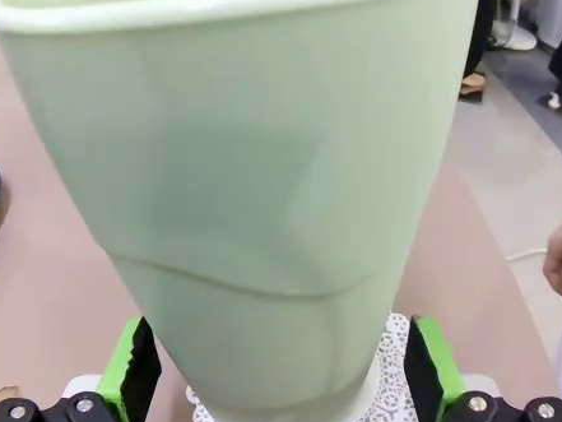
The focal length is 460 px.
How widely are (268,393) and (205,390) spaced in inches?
0.81

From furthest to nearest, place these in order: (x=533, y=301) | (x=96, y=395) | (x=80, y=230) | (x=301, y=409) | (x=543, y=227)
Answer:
(x=543, y=227), (x=533, y=301), (x=80, y=230), (x=301, y=409), (x=96, y=395)

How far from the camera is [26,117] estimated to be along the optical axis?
355 mm

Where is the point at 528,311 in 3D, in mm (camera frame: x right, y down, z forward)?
(115, 47, 190)

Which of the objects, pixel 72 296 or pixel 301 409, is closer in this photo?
pixel 301 409

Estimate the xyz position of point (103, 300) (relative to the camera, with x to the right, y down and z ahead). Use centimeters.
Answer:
(-8.6, 4.4, 21.1)

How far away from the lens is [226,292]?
0.248ft

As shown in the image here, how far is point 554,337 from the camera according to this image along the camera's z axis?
1.05 m

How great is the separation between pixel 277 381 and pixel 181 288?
0.147 feet

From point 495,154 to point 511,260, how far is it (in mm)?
525

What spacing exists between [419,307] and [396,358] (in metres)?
0.03

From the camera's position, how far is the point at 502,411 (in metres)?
0.09

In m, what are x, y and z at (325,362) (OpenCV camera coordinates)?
(0.011, 0.036, 0.106)

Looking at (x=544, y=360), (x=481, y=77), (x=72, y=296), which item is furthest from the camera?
(x=481, y=77)

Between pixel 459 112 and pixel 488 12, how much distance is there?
46.8 centimetres

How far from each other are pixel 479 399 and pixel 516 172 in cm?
167.7

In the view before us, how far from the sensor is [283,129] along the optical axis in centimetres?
5.5

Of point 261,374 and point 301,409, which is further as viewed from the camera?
point 301,409

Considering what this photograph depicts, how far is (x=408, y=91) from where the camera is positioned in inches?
2.37

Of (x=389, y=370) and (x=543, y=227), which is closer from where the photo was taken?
(x=389, y=370)

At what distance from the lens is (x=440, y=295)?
0.20m

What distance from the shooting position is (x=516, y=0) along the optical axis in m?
2.12

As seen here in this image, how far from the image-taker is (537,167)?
1550mm
